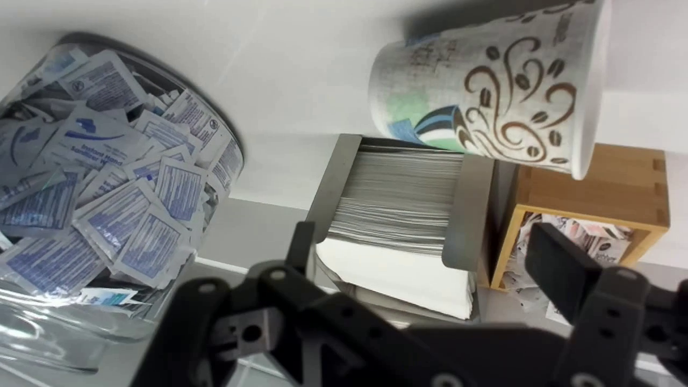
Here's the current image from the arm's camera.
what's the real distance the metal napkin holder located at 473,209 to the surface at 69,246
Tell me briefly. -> Straight-line distance, the metal napkin holder located at 473,209 to the surface at 69,246: 30.0 centimetres.
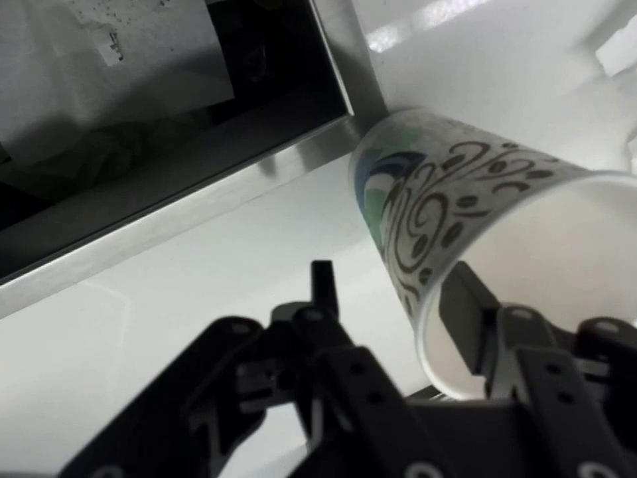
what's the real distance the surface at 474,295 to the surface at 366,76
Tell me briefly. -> Straight-line distance, the surface at 474,295 to the surface at 366,76: 12.7 centimetres.
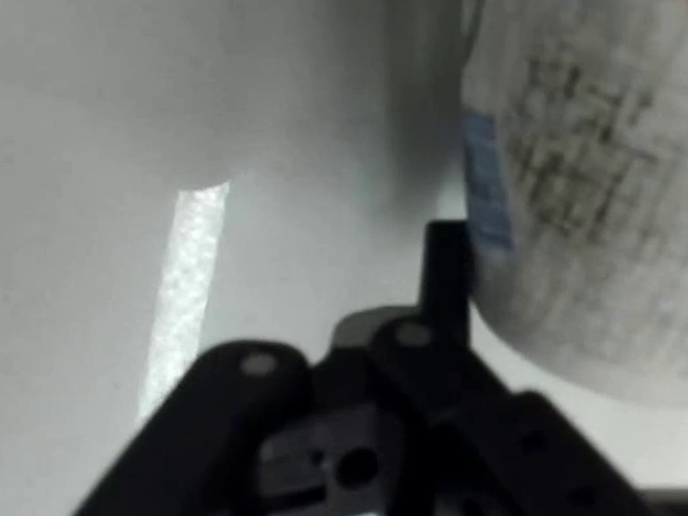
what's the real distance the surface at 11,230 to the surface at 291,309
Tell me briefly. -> Straight-line distance, the surface at 11,230 to the surface at 291,309: 5.2 centimetres.
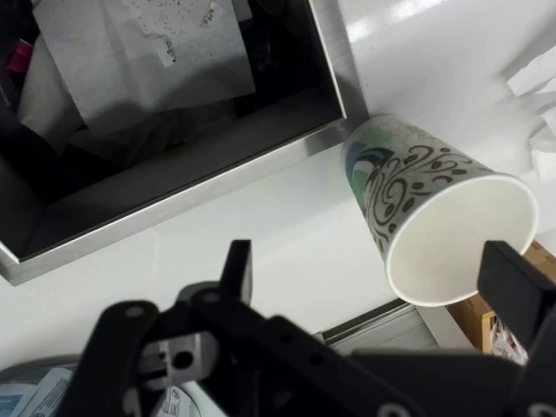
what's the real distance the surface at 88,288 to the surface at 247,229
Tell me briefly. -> Straight-line distance, the surface at 88,288 to the surface at 247,229: 13.4 centimetres.
